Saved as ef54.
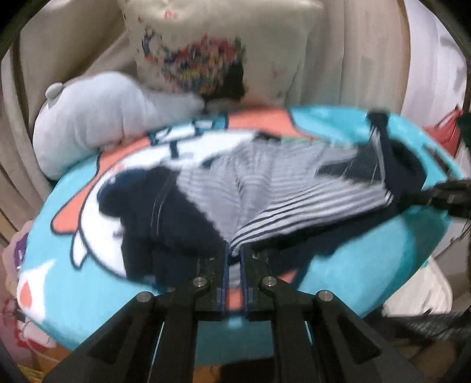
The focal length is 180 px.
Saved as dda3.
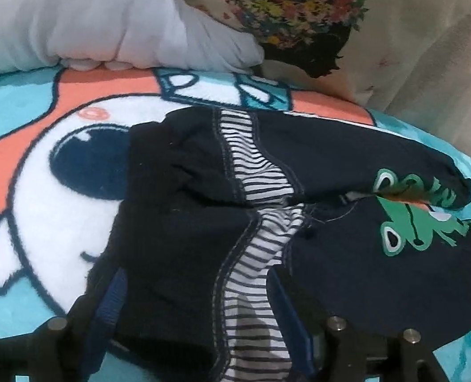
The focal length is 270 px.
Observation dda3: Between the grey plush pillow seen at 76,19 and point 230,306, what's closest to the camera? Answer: point 230,306
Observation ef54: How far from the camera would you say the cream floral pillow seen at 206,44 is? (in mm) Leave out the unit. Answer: 215
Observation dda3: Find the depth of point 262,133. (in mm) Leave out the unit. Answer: 226
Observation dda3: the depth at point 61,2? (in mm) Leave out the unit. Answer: 185
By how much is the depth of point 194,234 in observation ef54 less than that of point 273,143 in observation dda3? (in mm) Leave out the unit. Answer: 90
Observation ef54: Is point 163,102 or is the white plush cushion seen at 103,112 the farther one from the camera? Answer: point 163,102
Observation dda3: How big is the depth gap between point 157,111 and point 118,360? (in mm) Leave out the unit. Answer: 140
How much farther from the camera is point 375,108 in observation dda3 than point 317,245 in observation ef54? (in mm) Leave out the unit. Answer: 263
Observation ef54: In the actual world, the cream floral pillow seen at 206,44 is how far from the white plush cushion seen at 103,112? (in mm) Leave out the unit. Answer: 220
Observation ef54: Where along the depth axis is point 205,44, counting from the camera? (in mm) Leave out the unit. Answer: 214
